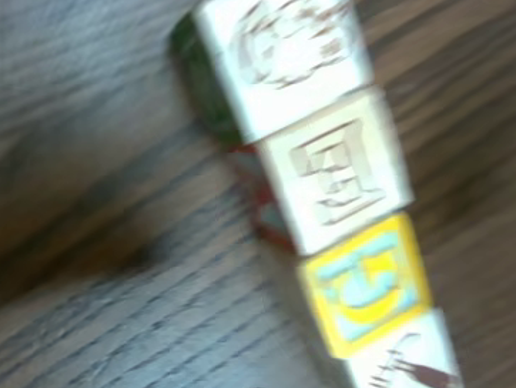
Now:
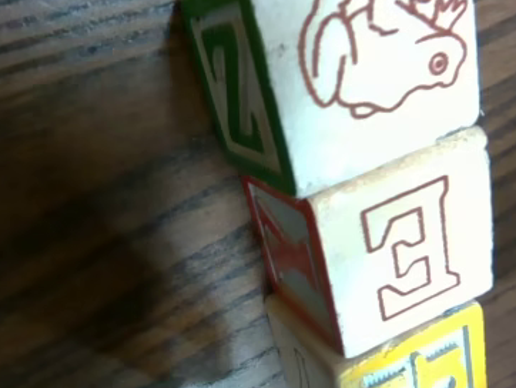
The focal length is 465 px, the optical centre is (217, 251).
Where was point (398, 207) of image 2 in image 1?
[322, 143]
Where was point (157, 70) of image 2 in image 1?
[160, 81]
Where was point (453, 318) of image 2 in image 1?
[385, 224]
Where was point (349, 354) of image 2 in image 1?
[303, 252]
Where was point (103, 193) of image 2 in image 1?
[132, 168]
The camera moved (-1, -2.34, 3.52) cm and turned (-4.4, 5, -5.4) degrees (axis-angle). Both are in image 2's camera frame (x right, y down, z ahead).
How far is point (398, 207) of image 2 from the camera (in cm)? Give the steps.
In image 1: (322, 143)
Lens distortion: small
Without the rotation = (322, 143) rotated by (4.4, -5, 5.4) degrees = (293, 115)
Shift in x = 293 - 398 = -105 px
Pixels from centre = 293 - 217 = 76 px
Depth = (focal length · move right - pixels from centre · move ahead) / shift = (465 · (-1) - 76 · 3.52) / (-105) = (-465 - 267.52) / (-105) = -732.52 / (-105) = 7.0 cm
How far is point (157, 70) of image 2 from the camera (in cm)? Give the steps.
In image 1: (160, 81)
Lens distortion: small
Without the rotation = (160, 81) rotated by (4.4, -5, 5.4) degrees = (135, 30)
Shift in y = 30 - 70 = -40 px
Pixels from centre = 30 - 251 = -221 px
Depth = (focal length · move down - pixels from centre · move ahead) / shift = (465 · (-2.34) - (-221) · 3.52) / (-40) = (-1088.1 - (-777.92)) / (-40) = -310.18 / (-40) = 7.8 cm
